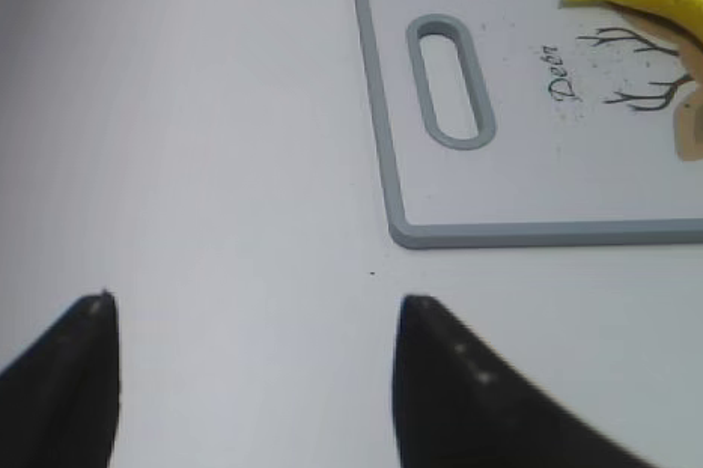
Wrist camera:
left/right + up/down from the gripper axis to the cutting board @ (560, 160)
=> right 17.1 cm; down 7.4 cm
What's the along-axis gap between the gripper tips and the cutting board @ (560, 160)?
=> approximately 28.1 cm
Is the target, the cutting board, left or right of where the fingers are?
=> right
